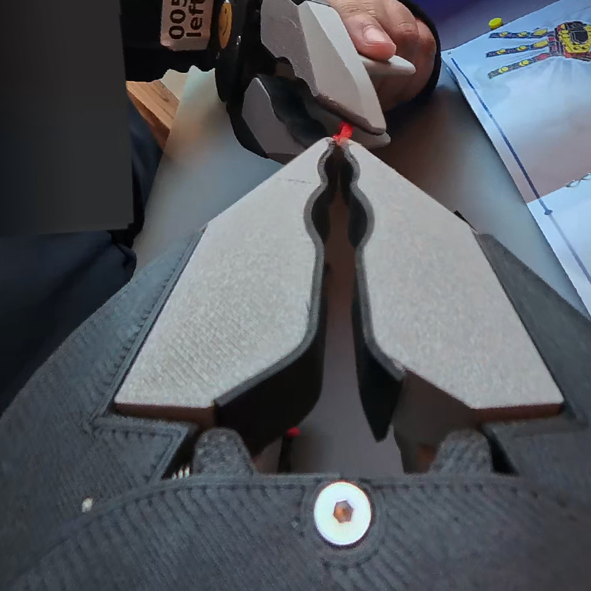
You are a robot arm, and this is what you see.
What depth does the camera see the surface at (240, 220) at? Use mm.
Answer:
100 millimeters
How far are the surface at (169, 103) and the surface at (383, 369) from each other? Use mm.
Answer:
1226 millimeters
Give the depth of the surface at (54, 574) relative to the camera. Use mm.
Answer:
55 millimeters
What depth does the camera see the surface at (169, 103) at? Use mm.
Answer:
1143 millimeters
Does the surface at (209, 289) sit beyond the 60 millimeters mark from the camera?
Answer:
yes
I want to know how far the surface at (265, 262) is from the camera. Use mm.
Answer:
90 millimeters
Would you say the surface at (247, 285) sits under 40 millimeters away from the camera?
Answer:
no
